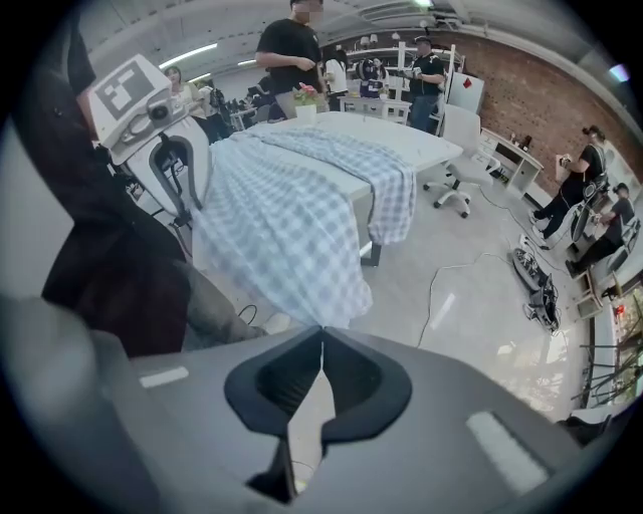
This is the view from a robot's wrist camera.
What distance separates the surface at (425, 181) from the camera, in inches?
59.7 in.
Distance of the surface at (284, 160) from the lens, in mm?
Maybe 273 mm.
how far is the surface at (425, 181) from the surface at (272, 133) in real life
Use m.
Roughly 1.832 m in a straight line.
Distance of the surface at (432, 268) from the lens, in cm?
The depth is 92.1 cm.
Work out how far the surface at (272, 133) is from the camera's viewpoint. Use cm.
Approximately 38.4 cm.
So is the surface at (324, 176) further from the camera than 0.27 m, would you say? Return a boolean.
False
